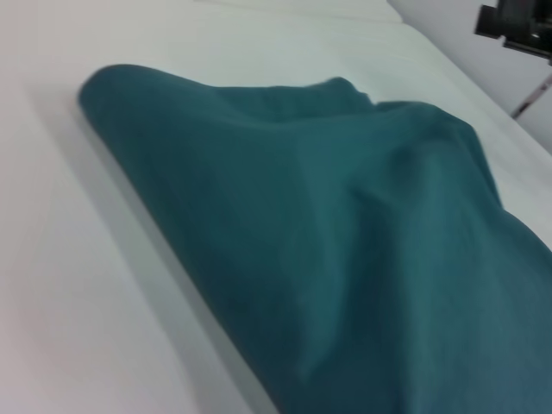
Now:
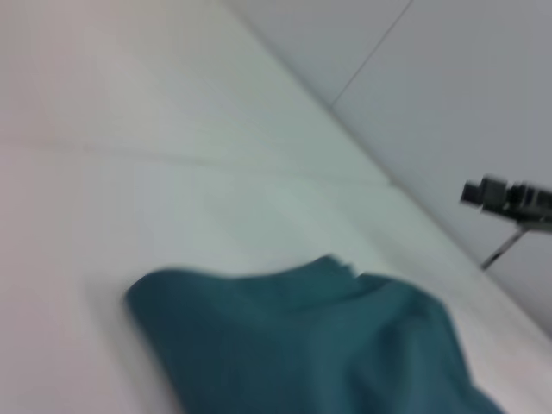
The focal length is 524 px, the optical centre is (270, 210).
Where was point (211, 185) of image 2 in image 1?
[178, 16]
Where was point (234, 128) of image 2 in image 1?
out of view
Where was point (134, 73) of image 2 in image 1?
out of view
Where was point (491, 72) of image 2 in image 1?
out of view
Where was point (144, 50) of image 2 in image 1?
out of view
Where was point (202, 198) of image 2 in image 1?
[163, 33]
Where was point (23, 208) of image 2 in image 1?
out of view
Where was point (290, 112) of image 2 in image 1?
out of view
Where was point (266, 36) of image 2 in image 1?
out of view
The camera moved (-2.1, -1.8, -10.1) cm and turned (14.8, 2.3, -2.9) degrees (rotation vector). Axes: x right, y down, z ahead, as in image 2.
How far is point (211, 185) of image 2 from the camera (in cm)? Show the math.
Same point in image 1: (178, 16)
Lens distortion: small
Without the rotation = (178, 16) rotated by (-14.8, -2.3, 2.9) degrees = (168, 154)
Shift in x = 168 - 211 = -43 px
Pixels from centre = 168 - 270 = -102 px
Depth = (focal length * move right - pixels from centre * move ahead) / shift = (524 * (-2.1) - (-102) * (-10.1)) / (-43) = (-1100.4 - 1030.2) / (-43) = -2130.6 / (-43) = 49.5 cm
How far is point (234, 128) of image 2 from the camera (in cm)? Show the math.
Same point in image 1: out of view, so can't triangulate
Depth ~ 66.2 cm
